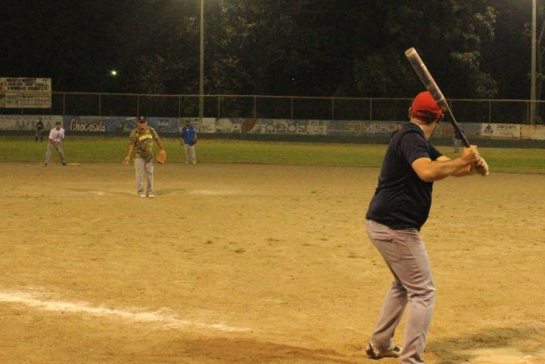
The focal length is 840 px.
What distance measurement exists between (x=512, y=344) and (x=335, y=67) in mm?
56791

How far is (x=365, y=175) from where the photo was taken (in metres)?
26.8

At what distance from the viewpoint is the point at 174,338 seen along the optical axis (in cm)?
730

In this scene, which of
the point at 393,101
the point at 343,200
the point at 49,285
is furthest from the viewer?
the point at 393,101

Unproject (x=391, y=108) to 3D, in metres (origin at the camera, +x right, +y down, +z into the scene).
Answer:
(7.89, -4.89, 55.56)

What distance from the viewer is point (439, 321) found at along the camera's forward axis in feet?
26.3

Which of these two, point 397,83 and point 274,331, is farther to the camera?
point 397,83

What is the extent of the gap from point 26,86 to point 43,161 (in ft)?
92.5

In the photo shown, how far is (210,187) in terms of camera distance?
22.2 metres

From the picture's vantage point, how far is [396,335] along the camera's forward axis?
7449 mm

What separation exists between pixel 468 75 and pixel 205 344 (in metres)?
53.2

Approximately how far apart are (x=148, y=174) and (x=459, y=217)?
715cm

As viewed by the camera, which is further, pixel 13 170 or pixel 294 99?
pixel 294 99

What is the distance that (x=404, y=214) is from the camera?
6.15 metres

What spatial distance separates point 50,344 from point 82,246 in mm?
5219

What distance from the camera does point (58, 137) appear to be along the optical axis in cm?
2869

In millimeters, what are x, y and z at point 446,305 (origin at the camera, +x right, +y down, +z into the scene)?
(1791, 1275, 8669)

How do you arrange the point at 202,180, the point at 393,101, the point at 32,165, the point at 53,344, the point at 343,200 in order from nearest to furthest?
1. the point at 53,344
2. the point at 343,200
3. the point at 202,180
4. the point at 32,165
5. the point at 393,101

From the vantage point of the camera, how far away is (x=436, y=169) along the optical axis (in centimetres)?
564

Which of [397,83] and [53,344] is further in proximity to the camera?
[397,83]

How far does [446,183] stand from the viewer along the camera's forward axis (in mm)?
24058

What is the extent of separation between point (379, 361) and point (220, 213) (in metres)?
10.0

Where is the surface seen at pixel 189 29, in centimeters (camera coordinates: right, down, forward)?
(-604, -1110, 6079)
